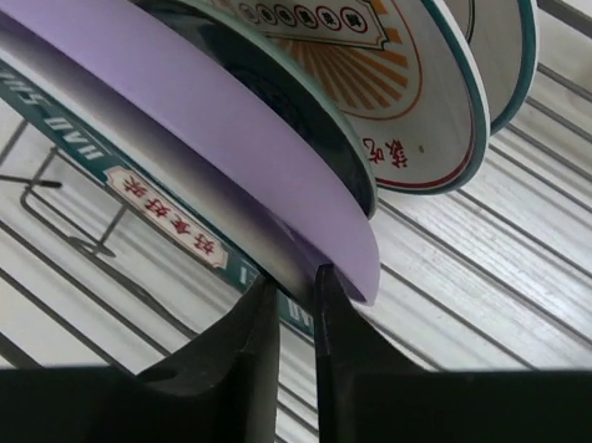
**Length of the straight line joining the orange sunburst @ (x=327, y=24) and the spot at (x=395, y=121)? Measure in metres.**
Close to 0.055 metres.

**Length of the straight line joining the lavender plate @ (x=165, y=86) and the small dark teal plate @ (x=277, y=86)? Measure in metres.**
Close to 0.070 metres.

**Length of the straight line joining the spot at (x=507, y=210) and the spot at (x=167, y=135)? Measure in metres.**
Close to 0.225 metres.

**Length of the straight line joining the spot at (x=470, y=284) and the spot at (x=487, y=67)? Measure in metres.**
Close to 0.158 metres.

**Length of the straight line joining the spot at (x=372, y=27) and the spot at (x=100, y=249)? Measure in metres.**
Close to 0.240 metres.

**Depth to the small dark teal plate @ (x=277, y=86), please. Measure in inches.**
Somewhere near 7.6 inches.

